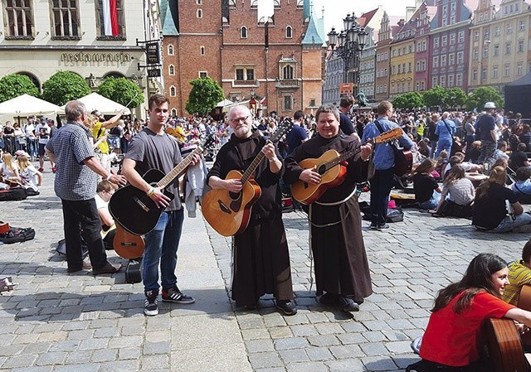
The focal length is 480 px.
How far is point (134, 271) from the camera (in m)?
5.61
